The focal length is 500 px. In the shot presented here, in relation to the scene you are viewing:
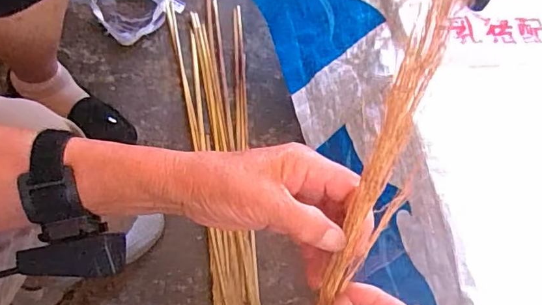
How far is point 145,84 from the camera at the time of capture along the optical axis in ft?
2.96

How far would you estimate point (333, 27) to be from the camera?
733 millimetres

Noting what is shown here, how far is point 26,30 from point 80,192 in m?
0.32

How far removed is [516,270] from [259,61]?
590 mm

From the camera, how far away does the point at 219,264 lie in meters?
0.73

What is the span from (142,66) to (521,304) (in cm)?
70.0

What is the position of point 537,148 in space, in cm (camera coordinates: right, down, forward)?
(28.9, -0.4, 56.8)

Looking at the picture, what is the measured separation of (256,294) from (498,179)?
0.36 m

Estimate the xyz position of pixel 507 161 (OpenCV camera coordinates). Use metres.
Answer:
(0.252, 0.011, 0.557)

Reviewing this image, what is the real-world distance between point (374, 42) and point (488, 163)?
21.2 centimetres

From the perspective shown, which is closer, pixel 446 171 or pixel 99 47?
pixel 446 171

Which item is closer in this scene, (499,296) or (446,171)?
(499,296)

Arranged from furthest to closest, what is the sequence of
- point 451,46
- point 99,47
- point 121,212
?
point 99,47, point 451,46, point 121,212

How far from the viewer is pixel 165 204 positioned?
0.32m

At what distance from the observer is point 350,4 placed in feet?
2.32

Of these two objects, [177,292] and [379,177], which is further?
[177,292]

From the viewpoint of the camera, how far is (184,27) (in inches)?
37.43

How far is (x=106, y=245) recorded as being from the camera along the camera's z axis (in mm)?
330

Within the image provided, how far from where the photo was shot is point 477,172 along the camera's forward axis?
54.7cm

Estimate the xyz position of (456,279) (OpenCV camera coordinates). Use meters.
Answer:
(0.180, 0.124, 0.497)

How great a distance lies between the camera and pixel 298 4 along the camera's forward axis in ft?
2.56

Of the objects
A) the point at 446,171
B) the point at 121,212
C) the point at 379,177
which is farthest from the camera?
the point at 446,171

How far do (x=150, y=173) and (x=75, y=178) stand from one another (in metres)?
0.05
